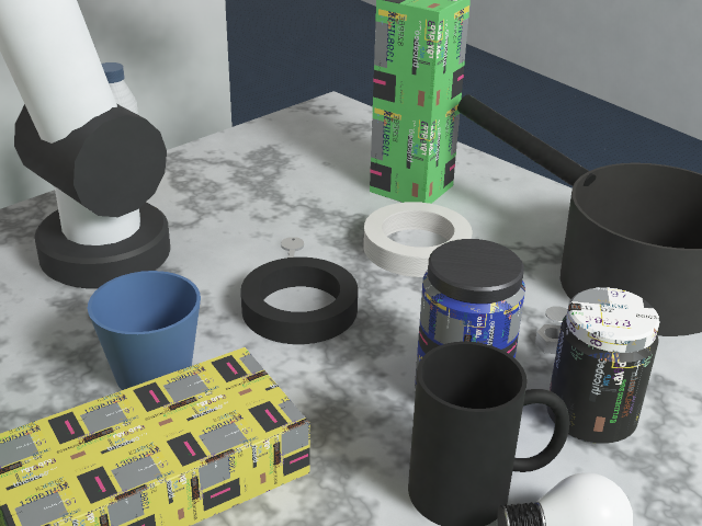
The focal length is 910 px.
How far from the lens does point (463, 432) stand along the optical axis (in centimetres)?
59.0

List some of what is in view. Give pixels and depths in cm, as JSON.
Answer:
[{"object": "box", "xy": [151, 452], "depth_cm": 62.4}, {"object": "cup", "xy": [145, 312], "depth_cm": 78.2}, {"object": "nut", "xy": [547, 338], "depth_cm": 80.6}, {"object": "key", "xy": [292, 244], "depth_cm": 95.0}]

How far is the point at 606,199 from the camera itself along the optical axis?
93.6cm

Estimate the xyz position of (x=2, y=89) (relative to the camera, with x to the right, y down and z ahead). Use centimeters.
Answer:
(-47.1, -23.5, 123.3)

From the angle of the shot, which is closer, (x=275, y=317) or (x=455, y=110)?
(x=275, y=317)

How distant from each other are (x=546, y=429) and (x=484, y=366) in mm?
119

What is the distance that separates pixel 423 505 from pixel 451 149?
500mm

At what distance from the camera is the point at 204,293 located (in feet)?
2.880

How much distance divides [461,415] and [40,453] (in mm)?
287

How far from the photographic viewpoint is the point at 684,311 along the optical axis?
819 millimetres

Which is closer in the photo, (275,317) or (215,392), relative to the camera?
(215,392)

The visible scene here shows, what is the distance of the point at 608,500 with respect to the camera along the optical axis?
0.590 meters

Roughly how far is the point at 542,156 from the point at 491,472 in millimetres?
414

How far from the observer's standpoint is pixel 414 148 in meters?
0.995

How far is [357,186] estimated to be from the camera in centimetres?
106.9

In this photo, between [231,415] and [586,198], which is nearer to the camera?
[231,415]

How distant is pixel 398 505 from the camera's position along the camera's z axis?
65.6 centimetres

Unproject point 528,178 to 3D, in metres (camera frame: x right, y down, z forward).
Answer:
(0.215, -0.103, 1.098)
